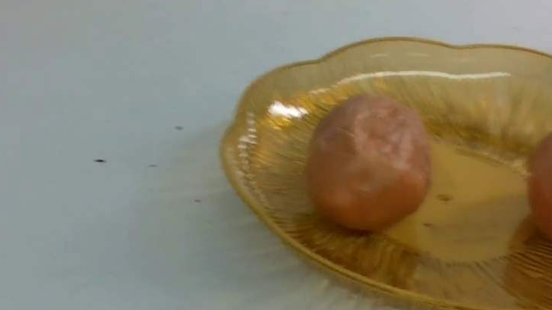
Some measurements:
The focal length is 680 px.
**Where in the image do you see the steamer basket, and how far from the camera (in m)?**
I don't see any steamer basket in this image.

